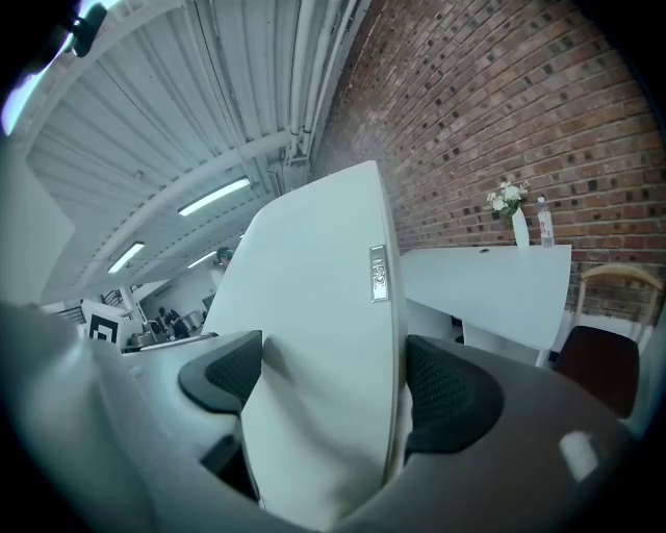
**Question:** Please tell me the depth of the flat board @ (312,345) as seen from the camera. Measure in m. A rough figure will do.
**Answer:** Approximately 0.08m.

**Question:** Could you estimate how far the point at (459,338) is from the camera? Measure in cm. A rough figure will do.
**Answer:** Depth: 107cm.

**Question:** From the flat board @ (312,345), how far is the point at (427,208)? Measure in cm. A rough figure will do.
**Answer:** Just about 129cm.

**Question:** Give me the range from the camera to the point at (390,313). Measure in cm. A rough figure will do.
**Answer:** Depth: 7cm.

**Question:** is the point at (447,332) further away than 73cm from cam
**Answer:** Yes.

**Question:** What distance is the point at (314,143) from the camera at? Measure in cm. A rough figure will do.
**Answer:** About 206cm.

